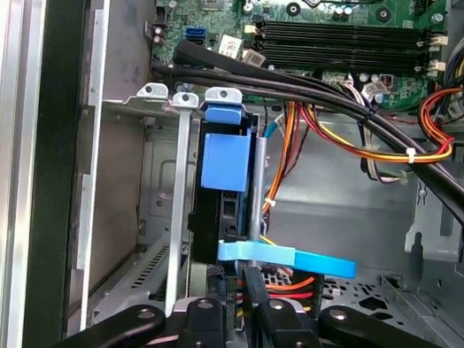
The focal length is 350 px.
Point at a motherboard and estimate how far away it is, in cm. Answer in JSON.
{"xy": [338, 2], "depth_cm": 29.8}
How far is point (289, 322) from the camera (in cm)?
9.8
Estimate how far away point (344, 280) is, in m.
0.31
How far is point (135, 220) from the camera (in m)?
0.31
